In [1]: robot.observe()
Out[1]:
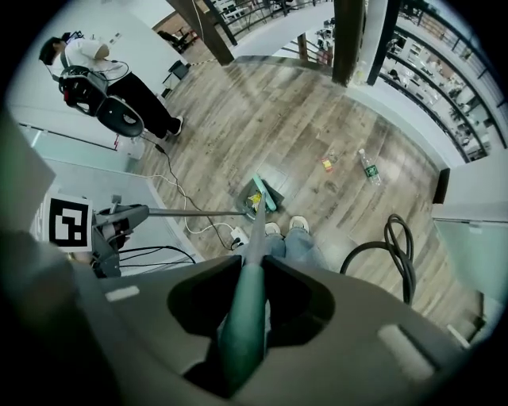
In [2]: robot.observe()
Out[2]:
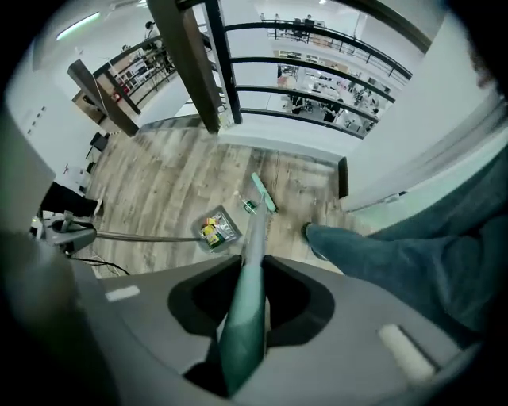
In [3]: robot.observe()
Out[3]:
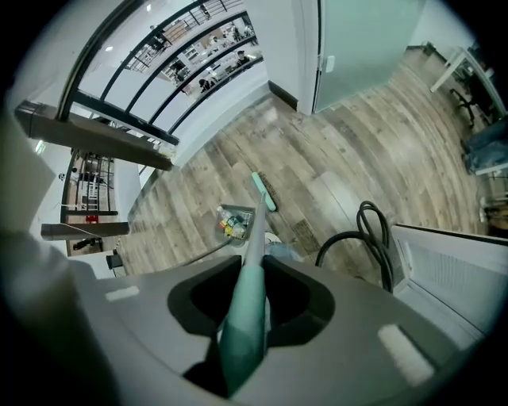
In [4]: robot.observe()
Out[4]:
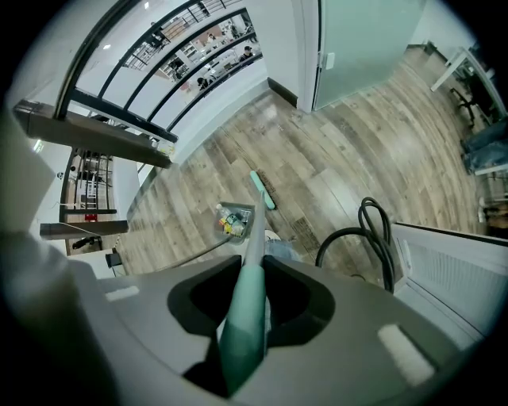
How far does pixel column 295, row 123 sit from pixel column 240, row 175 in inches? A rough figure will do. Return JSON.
{"answer_in": 19}
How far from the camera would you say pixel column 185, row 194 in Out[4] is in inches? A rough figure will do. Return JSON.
{"answer_in": 35}
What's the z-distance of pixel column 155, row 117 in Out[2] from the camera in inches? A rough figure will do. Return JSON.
{"answer_in": 52}
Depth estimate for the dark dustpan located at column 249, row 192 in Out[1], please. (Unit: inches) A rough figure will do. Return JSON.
{"answer_in": 31}
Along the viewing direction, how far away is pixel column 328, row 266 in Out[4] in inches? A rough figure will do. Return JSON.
{"answer_in": 23}
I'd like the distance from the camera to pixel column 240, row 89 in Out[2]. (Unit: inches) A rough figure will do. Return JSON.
{"answer_in": 23}
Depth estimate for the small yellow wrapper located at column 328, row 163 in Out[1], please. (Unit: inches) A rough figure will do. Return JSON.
{"answer_in": 25}
